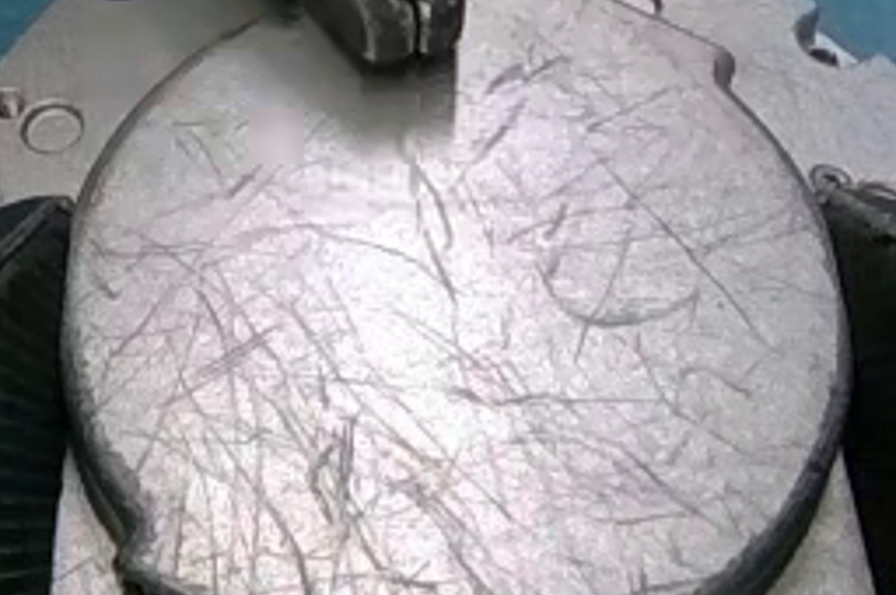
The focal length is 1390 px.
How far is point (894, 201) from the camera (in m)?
0.096
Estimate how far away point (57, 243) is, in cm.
9.4
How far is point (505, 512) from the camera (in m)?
0.081
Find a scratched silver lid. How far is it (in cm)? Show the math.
Position in the image: (463, 362)
Opposite edges: (83, 458), (823, 246)
Size in the image = √((823 − 83)² + (458 − 246)²) = 770 px
Real size ≈ 5.0 cm
Distance = focal length × real size / size in the image = 1390 × 5.0 / 770 = 9.0 cm
